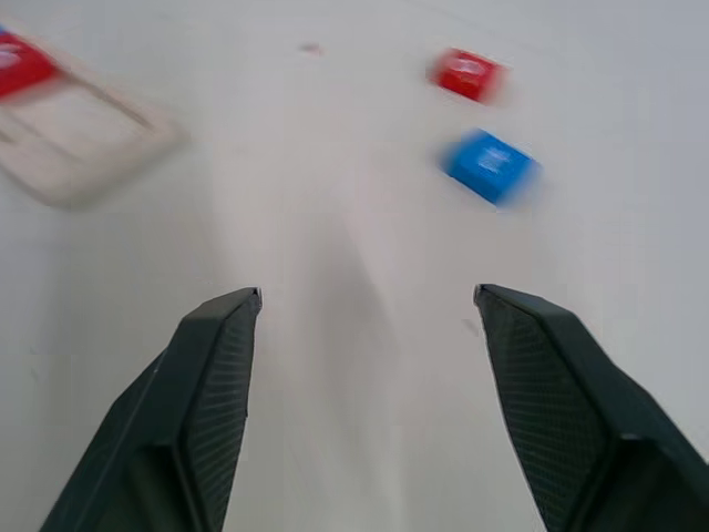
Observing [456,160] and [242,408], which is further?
[456,160]

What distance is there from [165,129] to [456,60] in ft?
0.541

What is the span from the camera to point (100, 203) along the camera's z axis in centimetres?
17.7

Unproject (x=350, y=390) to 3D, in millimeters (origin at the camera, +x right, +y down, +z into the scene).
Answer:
(1, 39, 137)

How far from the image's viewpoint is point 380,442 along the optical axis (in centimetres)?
12.9

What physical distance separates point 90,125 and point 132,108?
0.021 meters

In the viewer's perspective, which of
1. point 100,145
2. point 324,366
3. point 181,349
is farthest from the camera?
point 100,145

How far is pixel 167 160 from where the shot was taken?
0.194m

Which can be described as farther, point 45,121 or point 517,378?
point 45,121

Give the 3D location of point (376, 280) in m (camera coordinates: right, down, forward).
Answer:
(0.010, 0.006, 0.164)

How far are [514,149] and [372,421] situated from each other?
0.480 ft

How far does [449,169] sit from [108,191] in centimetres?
14.9

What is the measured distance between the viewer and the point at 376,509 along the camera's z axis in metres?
0.118

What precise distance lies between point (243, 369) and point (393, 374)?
0.071m

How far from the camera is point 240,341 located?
0.270 ft

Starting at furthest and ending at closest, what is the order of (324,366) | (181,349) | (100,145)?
1. (100,145)
2. (324,366)
3. (181,349)

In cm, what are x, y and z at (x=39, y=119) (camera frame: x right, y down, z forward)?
(-14.5, -6.9, 20.2)

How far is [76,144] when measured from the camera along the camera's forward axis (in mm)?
195

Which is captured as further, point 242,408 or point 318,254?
point 318,254

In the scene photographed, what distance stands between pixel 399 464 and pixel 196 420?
0.083m

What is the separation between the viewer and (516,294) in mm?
91

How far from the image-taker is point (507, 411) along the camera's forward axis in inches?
3.47

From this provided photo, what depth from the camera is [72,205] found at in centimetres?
17.5
